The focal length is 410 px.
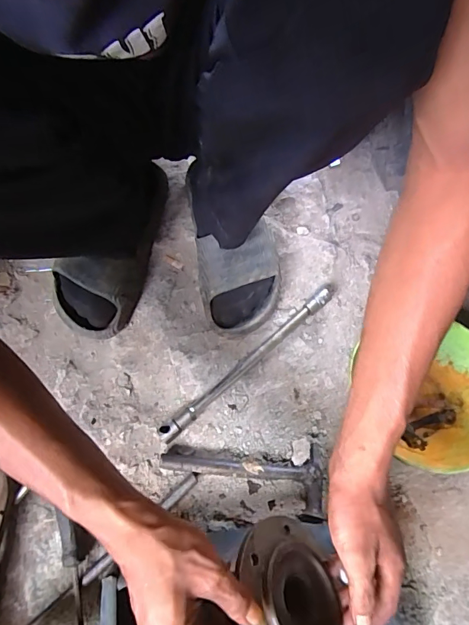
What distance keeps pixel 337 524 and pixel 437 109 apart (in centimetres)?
30.5

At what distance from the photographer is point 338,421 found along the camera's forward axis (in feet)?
1.827

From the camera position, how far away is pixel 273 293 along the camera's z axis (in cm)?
56.7

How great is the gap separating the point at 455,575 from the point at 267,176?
515 millimetres

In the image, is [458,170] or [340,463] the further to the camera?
[340,463]

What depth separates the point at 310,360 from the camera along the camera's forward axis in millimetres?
578

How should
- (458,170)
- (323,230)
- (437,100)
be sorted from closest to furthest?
(437,100)
(458,170)
(323,230)

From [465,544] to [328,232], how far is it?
45.0 cm

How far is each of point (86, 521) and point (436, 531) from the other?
43.6cm

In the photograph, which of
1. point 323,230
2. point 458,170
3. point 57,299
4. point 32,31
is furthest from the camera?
point 323,230

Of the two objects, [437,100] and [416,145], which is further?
[416,145]

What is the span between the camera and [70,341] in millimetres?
585

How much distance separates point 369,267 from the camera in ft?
2.021

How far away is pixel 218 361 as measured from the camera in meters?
0.574

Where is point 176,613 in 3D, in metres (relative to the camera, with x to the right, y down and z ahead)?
(-0.040, 0.208, 0.283)

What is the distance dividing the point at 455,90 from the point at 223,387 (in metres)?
0.417

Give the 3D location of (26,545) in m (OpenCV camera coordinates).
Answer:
(-0.251, 0.281, 0.496)

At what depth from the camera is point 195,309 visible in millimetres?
601

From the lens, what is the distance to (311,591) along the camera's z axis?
37.9cm

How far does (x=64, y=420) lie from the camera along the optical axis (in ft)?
1.121

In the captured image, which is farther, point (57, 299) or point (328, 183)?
point (328, 183)

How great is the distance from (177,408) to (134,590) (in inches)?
10.66

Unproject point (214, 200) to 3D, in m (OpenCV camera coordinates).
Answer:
(-0.021, -0.122, 0.445)
